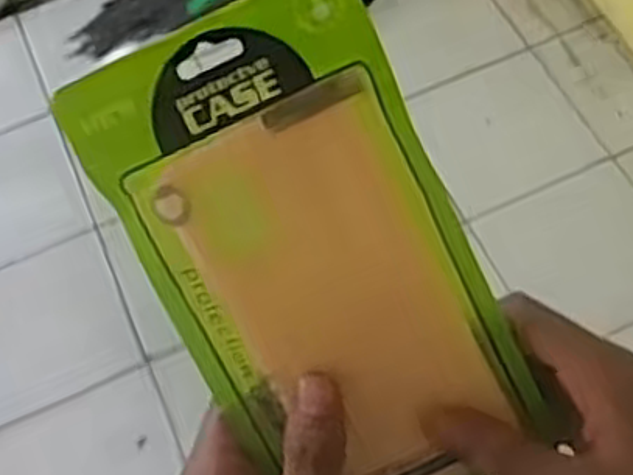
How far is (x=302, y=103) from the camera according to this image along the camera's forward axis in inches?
14.25

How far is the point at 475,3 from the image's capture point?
2.171 metres

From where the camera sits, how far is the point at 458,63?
2.113 metres

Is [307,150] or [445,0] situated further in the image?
[445,0]

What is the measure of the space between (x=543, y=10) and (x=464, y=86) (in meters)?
0.302

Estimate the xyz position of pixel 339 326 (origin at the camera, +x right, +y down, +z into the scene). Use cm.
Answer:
(0.9, 3.3, 38.2)

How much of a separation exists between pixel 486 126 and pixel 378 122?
1655mm

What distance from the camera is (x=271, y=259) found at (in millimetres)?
374

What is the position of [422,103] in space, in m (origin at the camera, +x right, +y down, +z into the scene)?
(0.208, -0.264, 2.006)

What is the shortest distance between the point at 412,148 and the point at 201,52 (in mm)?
82

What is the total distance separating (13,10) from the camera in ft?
7.494

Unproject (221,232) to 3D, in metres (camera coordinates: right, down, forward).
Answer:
(-0.034, -0.002, 0.370)

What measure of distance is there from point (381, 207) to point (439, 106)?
166.7 cm

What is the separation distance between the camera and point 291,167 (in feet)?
1.201

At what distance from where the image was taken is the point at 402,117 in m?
0.365

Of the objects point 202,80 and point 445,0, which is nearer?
point 202,80

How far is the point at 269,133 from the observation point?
0.362 metres

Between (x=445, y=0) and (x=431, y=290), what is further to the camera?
(x=445, y=0)

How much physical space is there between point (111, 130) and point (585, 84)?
69.86 inches

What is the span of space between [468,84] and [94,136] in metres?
1.695

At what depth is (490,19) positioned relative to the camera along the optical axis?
2.142m
